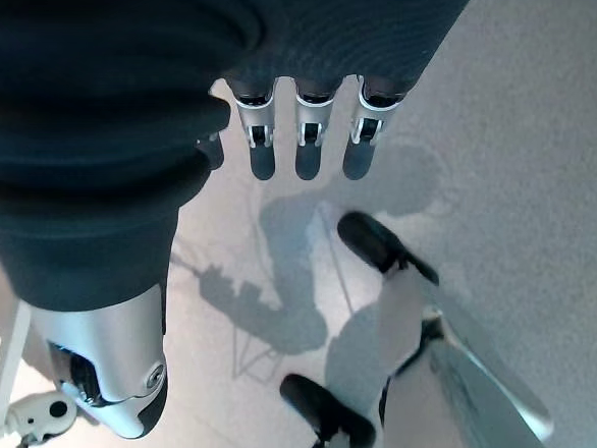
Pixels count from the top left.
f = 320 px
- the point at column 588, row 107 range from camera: 52 centimetres
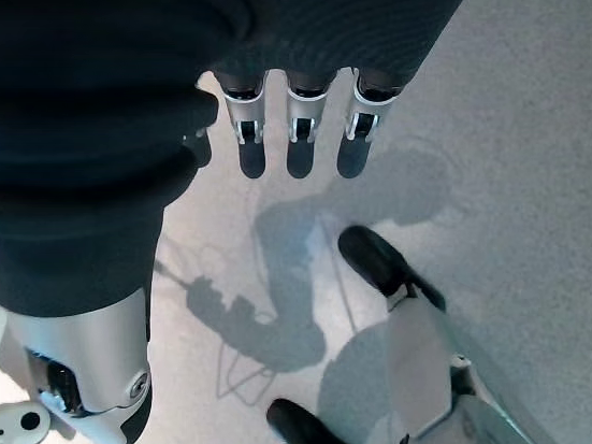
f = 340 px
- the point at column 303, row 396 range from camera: 61 centimetres
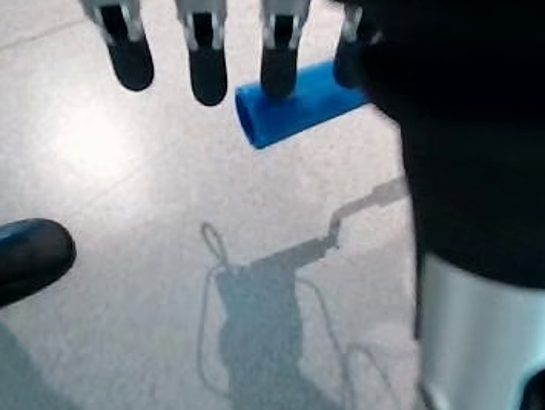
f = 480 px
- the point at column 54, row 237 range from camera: 45 centimetres
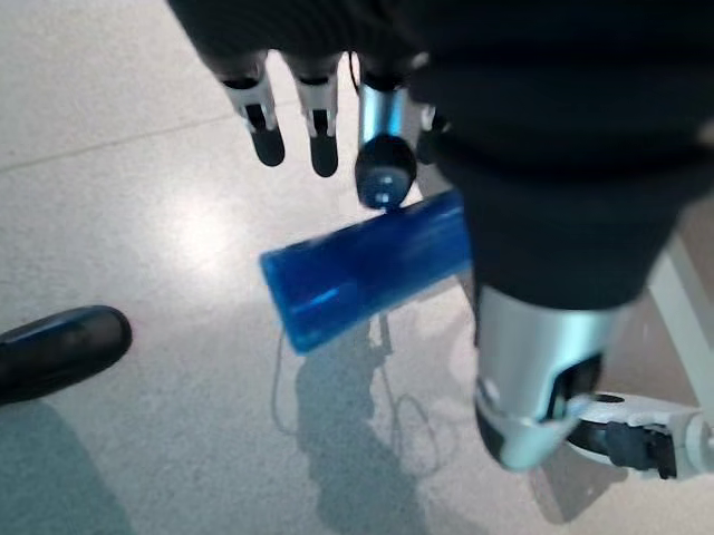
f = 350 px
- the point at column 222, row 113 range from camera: 43 centimetres
